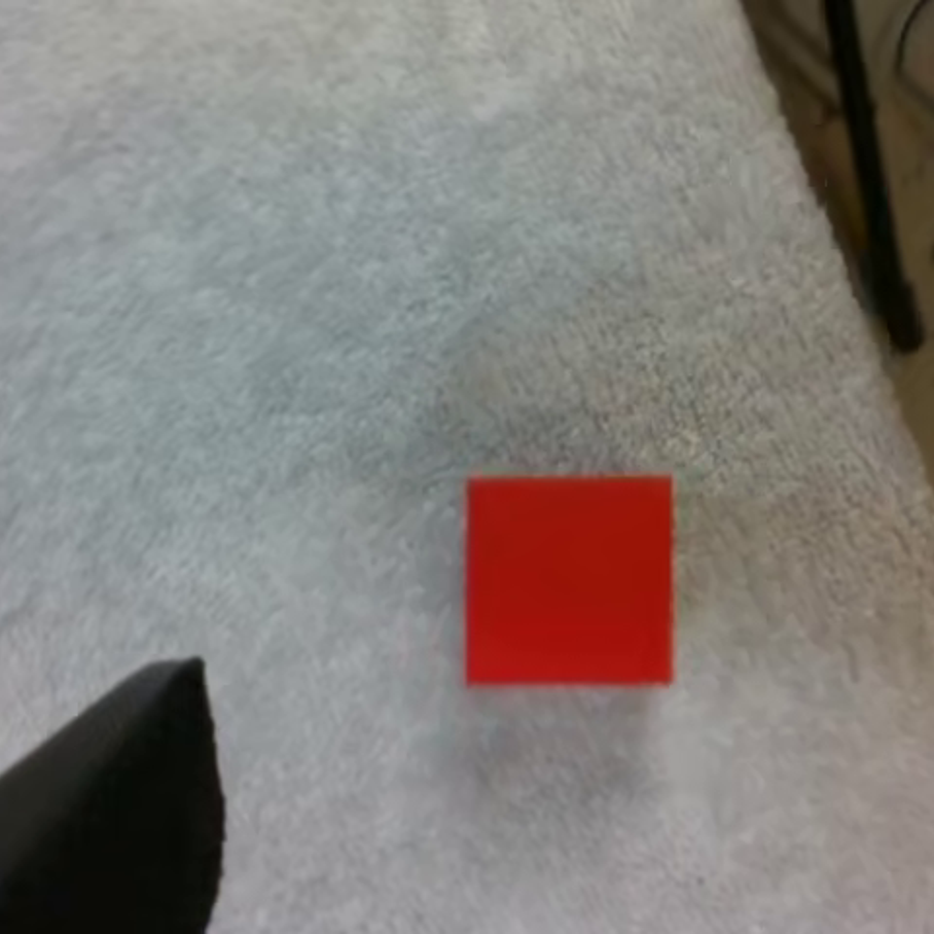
Any idea how wide the red cube is? Answer: The physical width of the red cube comes out to 0.039 metres.
Of the black pole and the red cube, which one is farther from the camera? Answer: Comparing how far the red cube and the black pole are from the camera, the farther is the black pole.
